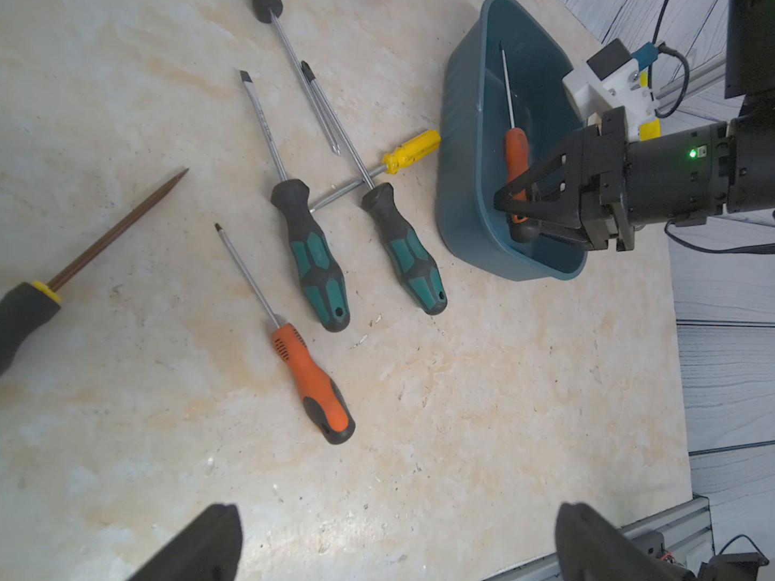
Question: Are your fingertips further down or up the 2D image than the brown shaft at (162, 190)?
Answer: Down

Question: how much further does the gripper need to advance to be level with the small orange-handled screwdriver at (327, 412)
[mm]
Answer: 118 mm

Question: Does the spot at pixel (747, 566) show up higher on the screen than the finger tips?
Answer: No

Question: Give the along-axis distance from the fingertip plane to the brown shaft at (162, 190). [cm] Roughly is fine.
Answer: 16 cm

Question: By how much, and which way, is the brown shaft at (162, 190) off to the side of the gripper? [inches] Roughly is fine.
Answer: 5 in left

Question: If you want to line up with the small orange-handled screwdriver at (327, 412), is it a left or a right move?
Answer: Left

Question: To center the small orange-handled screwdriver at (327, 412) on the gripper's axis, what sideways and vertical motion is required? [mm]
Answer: 38 mm left, 75 mm down

